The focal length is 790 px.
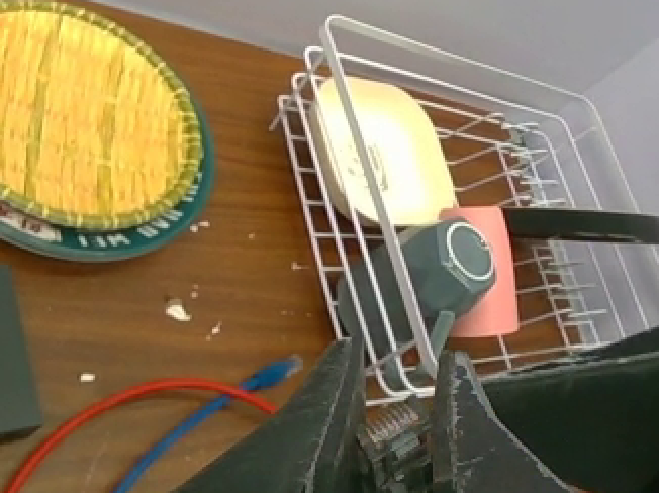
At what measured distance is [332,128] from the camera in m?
0.651

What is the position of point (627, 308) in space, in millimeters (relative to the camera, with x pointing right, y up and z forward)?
(330, -69, 838)

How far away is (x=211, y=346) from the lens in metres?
0.572

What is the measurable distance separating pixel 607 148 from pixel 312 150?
419mm

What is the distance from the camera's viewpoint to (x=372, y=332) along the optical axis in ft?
1.934

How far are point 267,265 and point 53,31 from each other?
0.741 feet

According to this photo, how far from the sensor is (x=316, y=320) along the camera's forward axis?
634 mm

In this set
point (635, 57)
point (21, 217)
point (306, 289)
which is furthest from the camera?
point (635, 57)

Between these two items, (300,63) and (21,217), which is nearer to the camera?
(21,217)

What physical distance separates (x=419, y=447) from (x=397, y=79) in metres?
0.686

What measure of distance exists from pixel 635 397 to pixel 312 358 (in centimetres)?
44.2

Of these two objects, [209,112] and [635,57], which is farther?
[635,57]

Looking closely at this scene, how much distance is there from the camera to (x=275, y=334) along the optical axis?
23.87 inches

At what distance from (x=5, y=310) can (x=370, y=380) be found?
0.261 metres

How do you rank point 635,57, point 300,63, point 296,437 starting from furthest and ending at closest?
point 635,57 > point 300,63 > point 296,437

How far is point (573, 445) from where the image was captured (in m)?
0.194

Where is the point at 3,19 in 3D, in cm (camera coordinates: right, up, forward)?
(-21.6, 15.3, 56.0)

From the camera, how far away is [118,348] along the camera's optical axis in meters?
0.533

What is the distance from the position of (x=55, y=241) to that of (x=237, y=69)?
263mm

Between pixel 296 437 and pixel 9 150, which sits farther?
pixel 9 150

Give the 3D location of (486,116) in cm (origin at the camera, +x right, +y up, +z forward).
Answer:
(17.8, 14.8, 87.8)

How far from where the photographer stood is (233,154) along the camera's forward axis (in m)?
0.663

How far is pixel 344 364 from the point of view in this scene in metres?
0.134
